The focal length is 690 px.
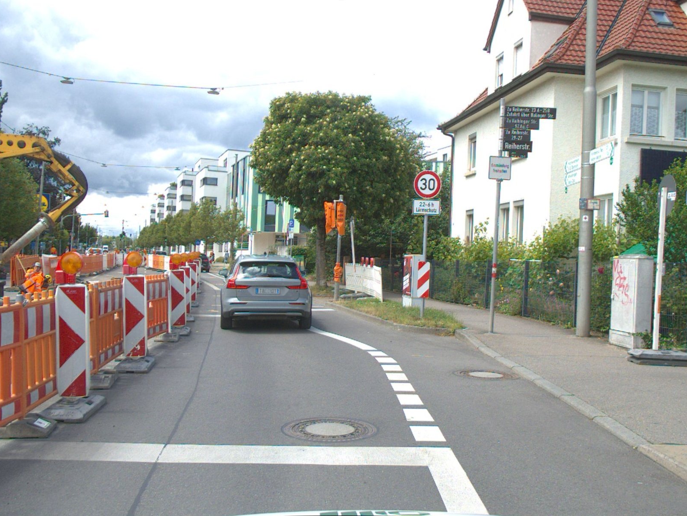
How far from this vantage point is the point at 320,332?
13.8 m

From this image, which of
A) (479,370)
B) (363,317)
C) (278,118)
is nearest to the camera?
(479,370)

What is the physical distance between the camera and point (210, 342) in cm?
1195

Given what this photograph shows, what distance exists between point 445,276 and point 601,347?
13.7 m

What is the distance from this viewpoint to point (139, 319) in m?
9.10

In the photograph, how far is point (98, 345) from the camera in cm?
800

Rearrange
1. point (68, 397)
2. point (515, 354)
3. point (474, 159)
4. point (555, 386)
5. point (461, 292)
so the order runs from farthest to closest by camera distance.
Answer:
point (474, 159) > point (461, 292) > point (515, 354) > point (555, 386) > point (68, 397)

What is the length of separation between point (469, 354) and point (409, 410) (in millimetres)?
4409

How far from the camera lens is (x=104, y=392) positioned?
740cm

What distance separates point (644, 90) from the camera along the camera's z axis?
21354mm

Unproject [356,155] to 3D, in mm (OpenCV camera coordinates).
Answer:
(442, -3400, 24192)

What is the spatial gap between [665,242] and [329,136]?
13.7 metres

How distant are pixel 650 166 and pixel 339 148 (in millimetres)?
9894

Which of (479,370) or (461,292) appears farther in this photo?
(461,292)

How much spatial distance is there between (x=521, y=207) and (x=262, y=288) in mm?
15016

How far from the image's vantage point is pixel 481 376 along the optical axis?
29.5 ft

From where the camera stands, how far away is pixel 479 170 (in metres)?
29.0

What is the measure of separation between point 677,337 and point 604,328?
2.02 meters

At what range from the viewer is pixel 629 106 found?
21.1 m

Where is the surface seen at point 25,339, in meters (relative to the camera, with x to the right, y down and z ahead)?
(-2.69, 0.66, 5.84)

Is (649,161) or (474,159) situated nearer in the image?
(649,161)

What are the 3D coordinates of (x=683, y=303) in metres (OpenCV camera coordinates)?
(5.97, 0.76, 12.22)

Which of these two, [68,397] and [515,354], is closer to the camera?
[68,397]
